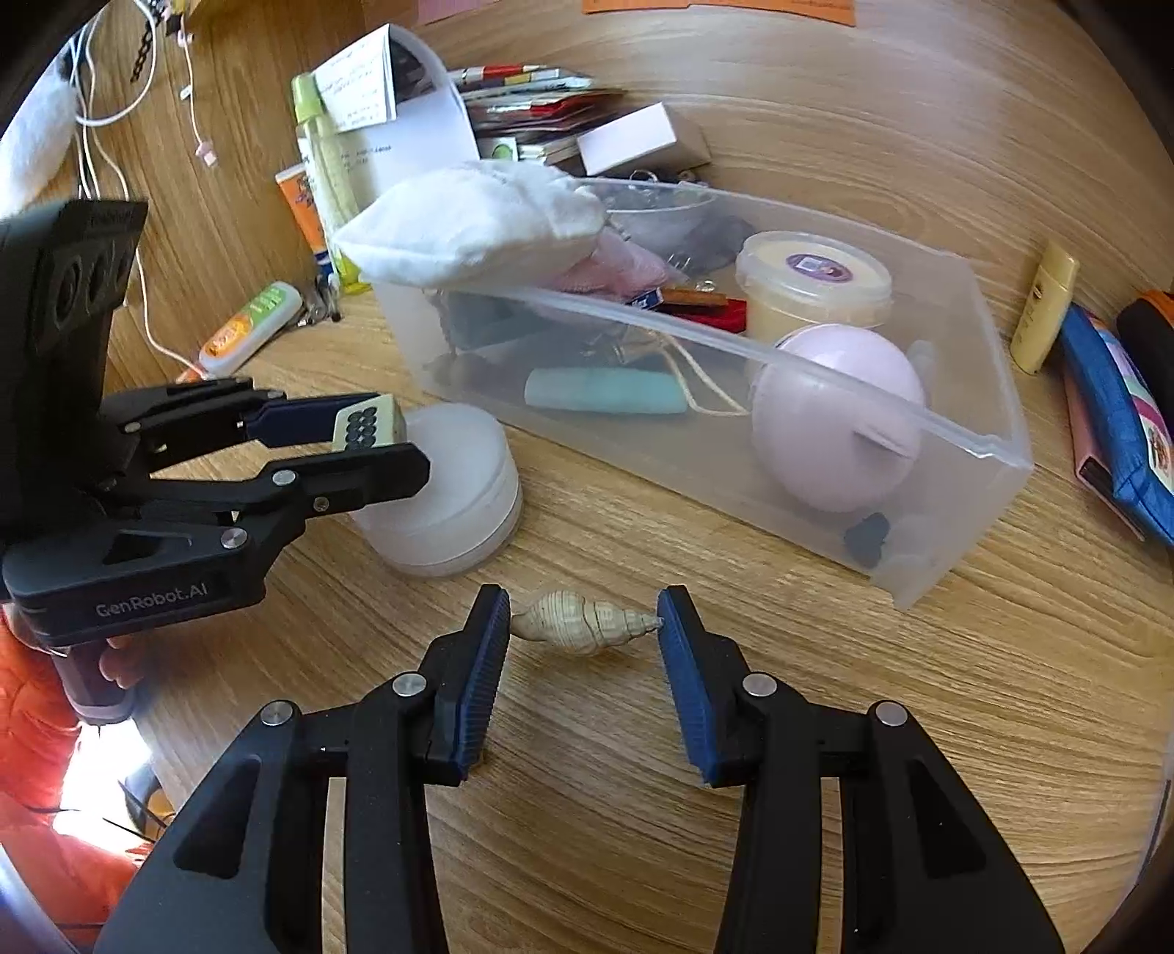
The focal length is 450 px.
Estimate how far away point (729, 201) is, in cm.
20.3
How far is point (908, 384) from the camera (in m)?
0.107
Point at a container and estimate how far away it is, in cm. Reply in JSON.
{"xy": [800, 279], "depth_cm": 14.5}
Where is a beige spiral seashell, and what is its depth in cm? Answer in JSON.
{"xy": [569, 621], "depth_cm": 11.1}
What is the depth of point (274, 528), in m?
0.095
